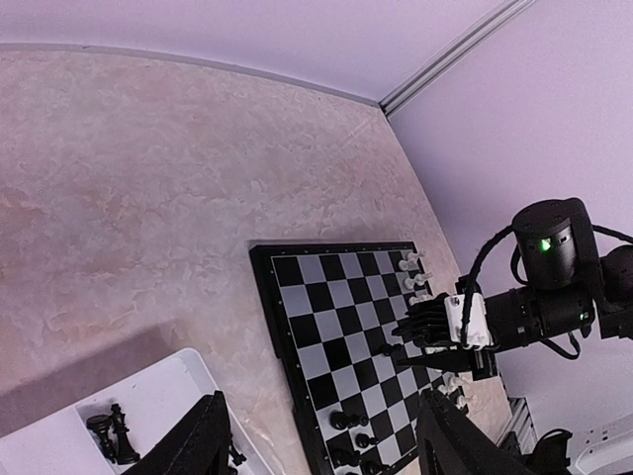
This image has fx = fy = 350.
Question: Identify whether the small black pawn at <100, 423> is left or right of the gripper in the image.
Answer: left

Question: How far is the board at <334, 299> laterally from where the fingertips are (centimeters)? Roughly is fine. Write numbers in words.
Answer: right: two centimetres

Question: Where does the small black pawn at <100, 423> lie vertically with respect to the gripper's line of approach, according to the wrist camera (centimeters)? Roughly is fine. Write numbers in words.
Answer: down: eleven centimetres

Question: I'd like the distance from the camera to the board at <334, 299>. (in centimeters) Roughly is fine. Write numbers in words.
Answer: thirty-eight centimetres

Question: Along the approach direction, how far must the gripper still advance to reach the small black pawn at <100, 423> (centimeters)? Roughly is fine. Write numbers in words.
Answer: five centimetres

